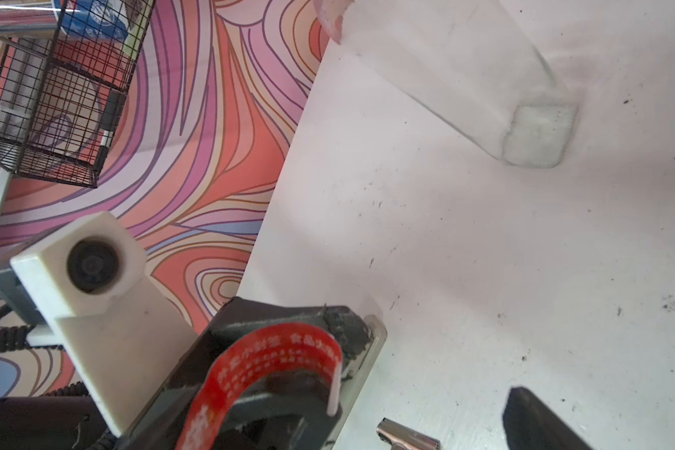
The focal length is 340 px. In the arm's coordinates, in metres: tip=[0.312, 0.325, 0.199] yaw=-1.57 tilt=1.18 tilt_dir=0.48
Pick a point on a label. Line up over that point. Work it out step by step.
Label: at (255, 372)
Spot straight below the gripper: (592, 412)
Gap right in the image ≈ -0.025 m
Gap up in the image ≈ 0.009 m
Image right, in the arm's axes = (cos(yaw), sin(yaw)) = (cos(-1.57), sin(-1.57)) = (0.001, -1.000)
Image up, in the arm's axes = (-sin(yaw), cos(yaw)) = (1.000, 0.001)
Move = gap right * image right + gap up * image up = -0.025 * (0.001, -1.000) + 0.009 * (1.000, 0.001) = (0.009, 0.025) m
New position = tip + move = (0.312, 0.325) + (0.009, 0.025) = (0.321, 0.350) m
Length of the move = sqrt(0.009^2 + 0.025^2) = 0.027 m
Lined up already (within 0.02 m)? 0.027 >= 0.02, so no
